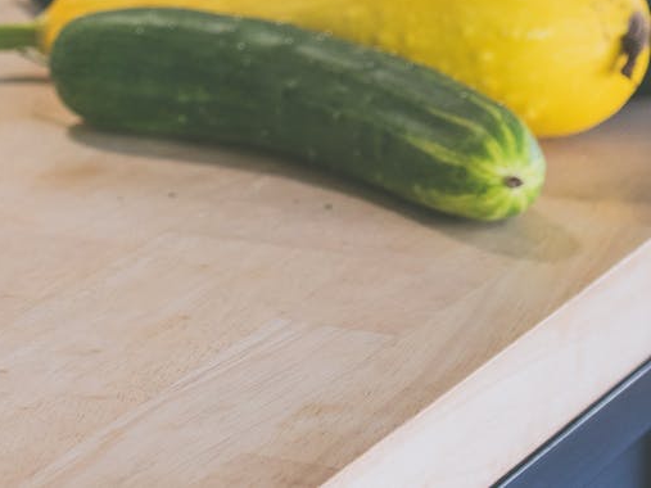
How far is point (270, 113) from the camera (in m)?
1.459
